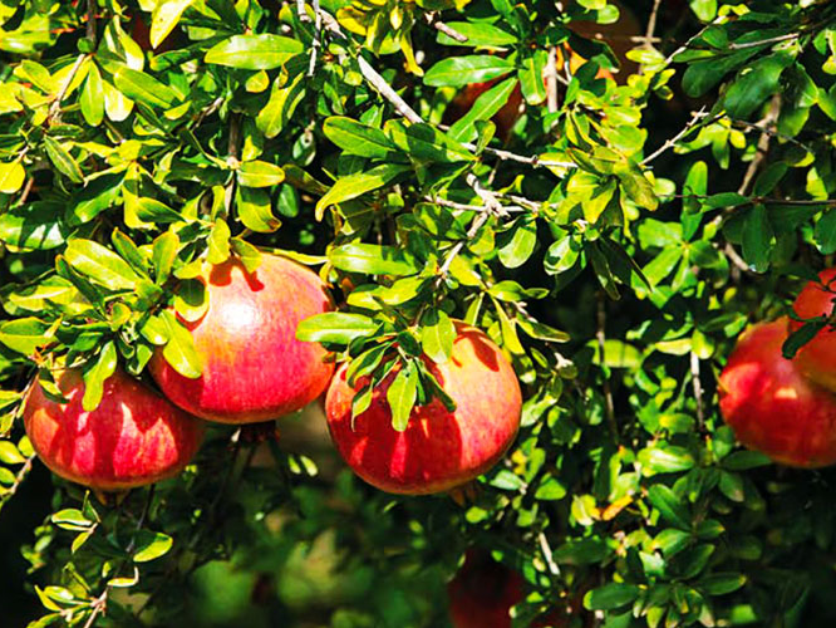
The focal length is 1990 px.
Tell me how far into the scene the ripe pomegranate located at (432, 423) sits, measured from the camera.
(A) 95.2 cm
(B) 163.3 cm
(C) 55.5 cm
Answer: A
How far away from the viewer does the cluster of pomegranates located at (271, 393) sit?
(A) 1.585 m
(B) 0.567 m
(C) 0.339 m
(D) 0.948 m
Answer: D
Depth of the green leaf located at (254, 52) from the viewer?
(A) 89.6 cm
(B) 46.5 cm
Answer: A
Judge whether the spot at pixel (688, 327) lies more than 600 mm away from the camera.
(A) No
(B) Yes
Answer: B
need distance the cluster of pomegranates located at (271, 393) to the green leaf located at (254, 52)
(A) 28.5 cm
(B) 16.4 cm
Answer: B
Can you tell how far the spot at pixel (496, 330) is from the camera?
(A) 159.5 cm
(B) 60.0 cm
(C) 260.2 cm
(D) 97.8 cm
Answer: D
